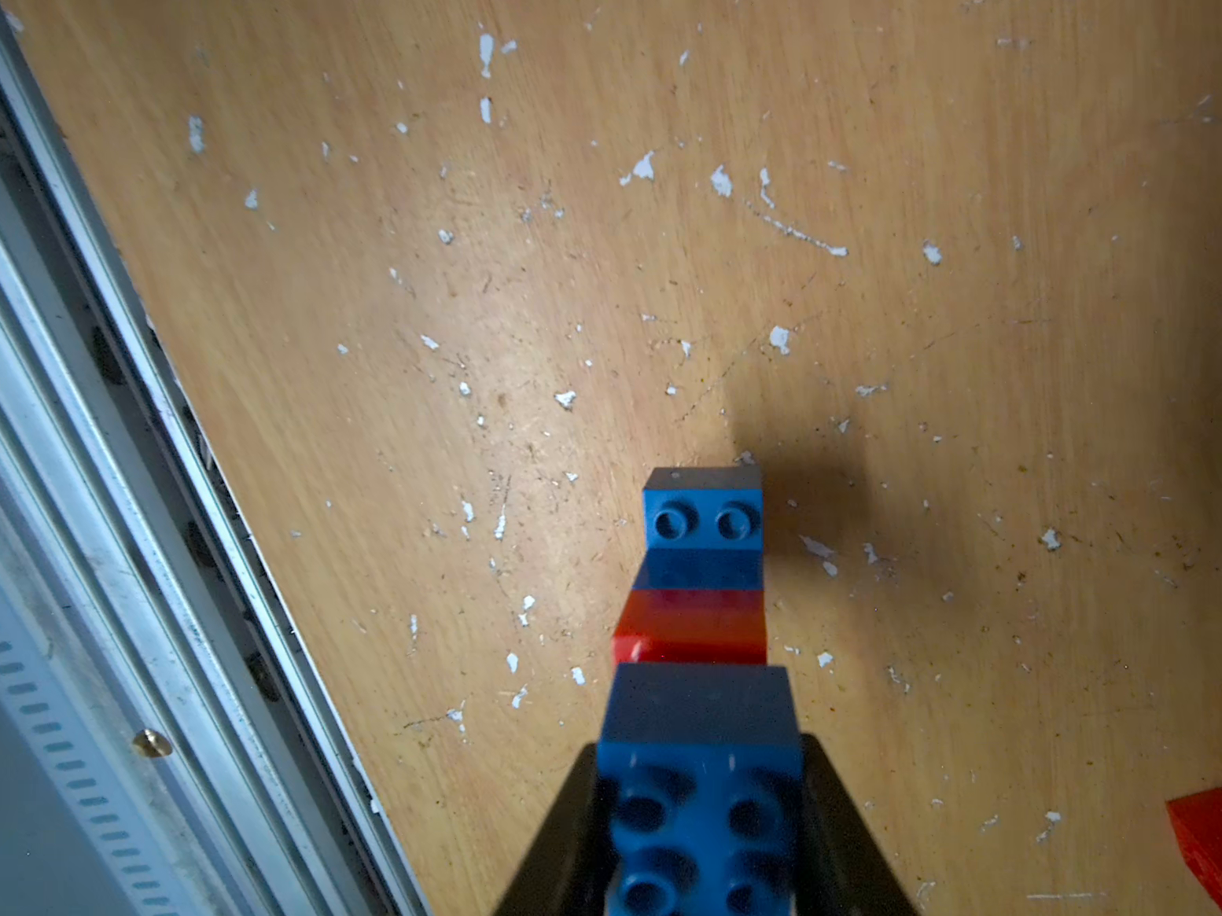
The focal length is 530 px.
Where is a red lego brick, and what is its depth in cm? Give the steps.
Location: (675, 623)
Endpoints: (617, 626), (764, 627)
Size in pixels = √((764 − 617)² + (627 − 626)²) = 147 px
Physical size ≈ 3.0 cm
Depth = focal length × physical size / size in pixels = 530 × 3.0 / 147 = 10.8 cm
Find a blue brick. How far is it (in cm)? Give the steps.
Location: (701, 752)
Endpoints: (615, 803), (797, 803)
Size in pixels = 797 − 615 = 182 px
Physical size ≈ 2.6 cm
Depth = focal length × physical size / size in pixels = 530 × 2.6 / 182 = 7.6 cm
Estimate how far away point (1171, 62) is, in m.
0.14
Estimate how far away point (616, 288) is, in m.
0.18
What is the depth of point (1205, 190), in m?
0.15
